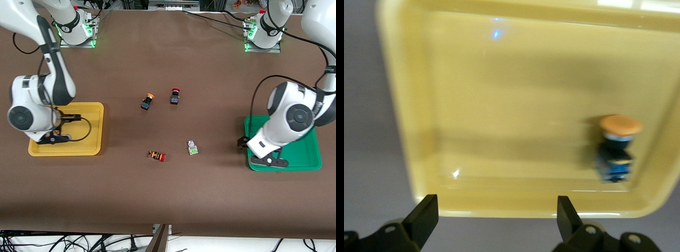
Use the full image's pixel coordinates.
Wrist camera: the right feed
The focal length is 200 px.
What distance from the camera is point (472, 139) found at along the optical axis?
249mm

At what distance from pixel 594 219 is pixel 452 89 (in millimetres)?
294

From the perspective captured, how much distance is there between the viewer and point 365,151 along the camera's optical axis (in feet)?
0.82

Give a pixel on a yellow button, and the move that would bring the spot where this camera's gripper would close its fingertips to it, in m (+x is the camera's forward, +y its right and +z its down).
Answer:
(618, 147), offset (0.063, 0.129, -0.036)

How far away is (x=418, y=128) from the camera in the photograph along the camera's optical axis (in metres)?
0.23

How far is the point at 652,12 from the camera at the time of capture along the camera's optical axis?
7.18 inches

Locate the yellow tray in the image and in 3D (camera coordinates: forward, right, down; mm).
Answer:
(502, 105), at (231, -13, -24)

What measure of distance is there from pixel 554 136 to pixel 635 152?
11.9 cm

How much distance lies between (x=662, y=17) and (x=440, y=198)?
32.1 centimetres

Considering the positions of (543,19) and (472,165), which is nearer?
(543,19)

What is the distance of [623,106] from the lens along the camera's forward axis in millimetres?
240

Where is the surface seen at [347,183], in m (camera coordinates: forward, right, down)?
(0.270, -0.223, 0.076)

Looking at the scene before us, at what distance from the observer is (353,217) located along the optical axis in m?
0.30

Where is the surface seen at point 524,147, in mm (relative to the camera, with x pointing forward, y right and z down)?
(258, 15, 27)

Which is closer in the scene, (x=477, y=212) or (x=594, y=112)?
(x=594, y=112)

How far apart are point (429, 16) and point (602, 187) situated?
0.30 metres

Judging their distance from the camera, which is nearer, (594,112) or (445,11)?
(445,11)

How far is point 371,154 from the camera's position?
252 mm

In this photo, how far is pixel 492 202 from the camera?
0.911 feet
